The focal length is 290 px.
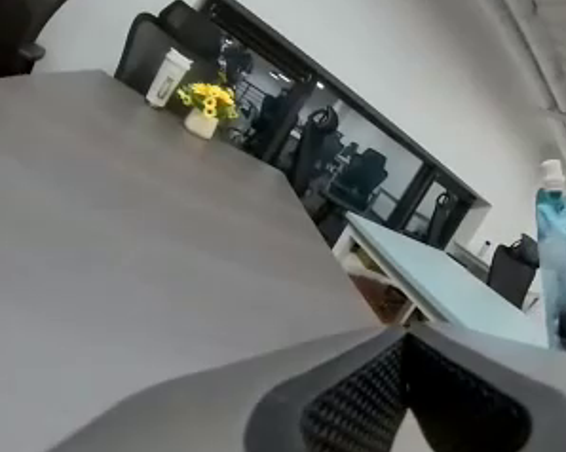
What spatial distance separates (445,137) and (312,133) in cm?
151.6

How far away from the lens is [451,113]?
2.114 metres

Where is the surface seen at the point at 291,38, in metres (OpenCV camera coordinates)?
(-0.024, -1.166, 1.631)

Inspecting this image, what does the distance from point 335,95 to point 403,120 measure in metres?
0.598

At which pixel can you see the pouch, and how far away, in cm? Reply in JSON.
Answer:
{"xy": [559, 257], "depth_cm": 13.0}

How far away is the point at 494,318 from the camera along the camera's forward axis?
78.2 cm

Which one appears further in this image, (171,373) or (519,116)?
(519,116)

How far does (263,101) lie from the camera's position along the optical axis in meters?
2.053

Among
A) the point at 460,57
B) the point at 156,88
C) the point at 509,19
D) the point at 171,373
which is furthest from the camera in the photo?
the point at 460,57

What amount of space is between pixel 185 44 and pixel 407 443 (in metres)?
1.684

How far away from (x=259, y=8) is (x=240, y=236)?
1.613 m

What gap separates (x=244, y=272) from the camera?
1.464 feet

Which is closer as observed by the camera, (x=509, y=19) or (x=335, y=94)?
(x=509, y=19)

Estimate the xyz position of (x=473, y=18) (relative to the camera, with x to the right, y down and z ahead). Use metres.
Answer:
(1.521, -1.841, 1.689)

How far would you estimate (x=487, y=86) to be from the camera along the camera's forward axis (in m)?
2.048

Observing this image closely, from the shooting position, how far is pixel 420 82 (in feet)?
6.320

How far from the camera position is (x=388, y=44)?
173.6 cm

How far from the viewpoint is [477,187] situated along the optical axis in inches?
102.63
